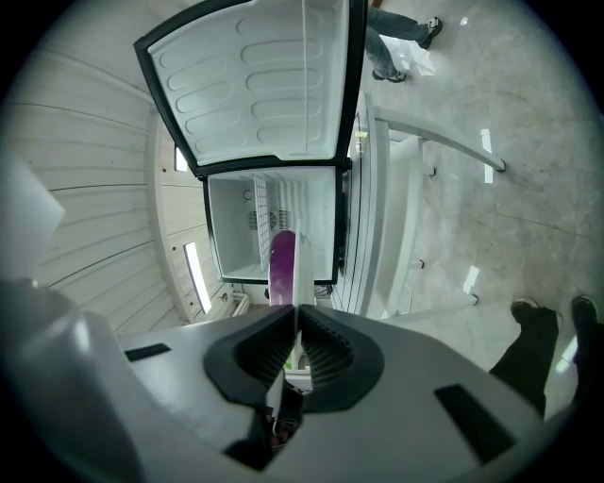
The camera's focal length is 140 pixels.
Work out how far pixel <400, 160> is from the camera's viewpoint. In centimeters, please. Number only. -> 43.6
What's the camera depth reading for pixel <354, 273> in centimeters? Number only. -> 42.8
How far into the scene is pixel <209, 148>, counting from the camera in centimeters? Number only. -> 31.7
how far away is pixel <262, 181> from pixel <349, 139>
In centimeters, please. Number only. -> 37.2
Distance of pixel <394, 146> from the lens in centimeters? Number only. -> 45.7
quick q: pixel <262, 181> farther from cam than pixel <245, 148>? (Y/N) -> Y
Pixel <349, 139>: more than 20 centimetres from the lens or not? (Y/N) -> Y
